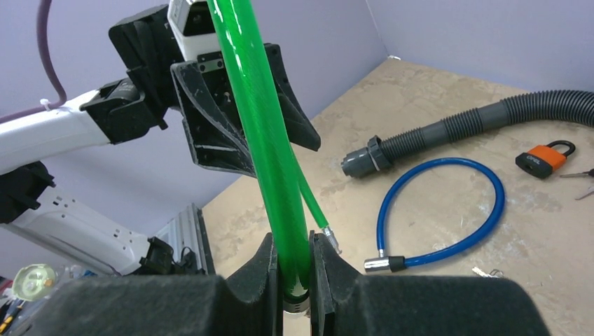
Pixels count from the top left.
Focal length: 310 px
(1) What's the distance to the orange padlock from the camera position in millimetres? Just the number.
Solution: 430
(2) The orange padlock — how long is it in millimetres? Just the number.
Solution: 76
